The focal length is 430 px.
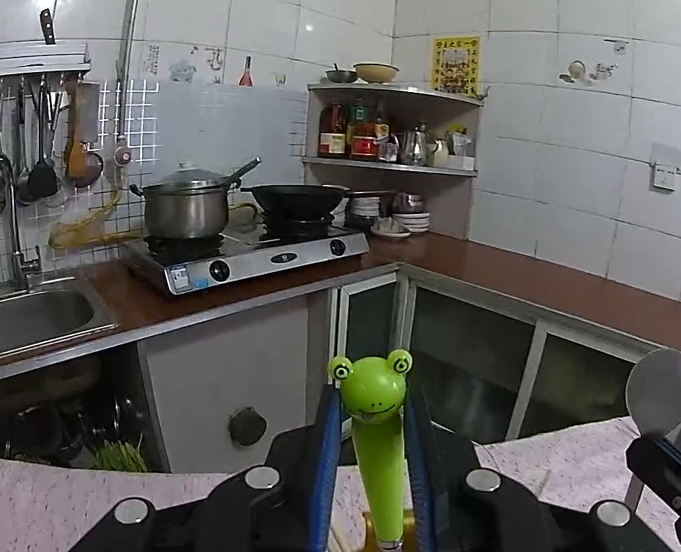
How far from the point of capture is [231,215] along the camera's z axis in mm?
1525

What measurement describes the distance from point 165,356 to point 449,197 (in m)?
1.464

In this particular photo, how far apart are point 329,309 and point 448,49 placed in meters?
1.392

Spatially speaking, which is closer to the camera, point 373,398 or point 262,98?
point 373,398

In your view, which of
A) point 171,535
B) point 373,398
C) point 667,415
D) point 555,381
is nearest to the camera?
point 171,535

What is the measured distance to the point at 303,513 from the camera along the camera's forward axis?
71mm

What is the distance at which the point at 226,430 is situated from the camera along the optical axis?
3.865ft

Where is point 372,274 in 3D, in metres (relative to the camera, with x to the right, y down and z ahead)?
(0.105, -0.005, 1.391)

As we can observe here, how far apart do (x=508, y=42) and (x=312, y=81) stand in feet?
2.890

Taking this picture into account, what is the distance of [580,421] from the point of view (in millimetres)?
1125

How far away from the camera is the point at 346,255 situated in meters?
1.368

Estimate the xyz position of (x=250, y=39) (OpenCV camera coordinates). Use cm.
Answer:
(-36.0, -91.9, 145.5)

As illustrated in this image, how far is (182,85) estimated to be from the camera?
1.324 metres

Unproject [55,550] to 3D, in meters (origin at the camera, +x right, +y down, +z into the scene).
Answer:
(-0.315, 0.286, 0.310)

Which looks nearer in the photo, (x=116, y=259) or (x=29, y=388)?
(x=29, y=388)

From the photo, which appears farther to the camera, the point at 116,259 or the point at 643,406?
the point at 116,259

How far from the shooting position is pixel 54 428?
3.107ft

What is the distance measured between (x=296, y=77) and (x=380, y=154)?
0.489 m

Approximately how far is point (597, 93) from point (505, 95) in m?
0.415

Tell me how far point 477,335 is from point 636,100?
111.8 cm

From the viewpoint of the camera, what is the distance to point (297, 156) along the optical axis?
1791mm

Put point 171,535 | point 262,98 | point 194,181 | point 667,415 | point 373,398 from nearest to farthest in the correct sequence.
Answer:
point 171,535, point 373,398, point 667,415, point 194,181, point 262,98

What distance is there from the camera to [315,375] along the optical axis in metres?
1.383
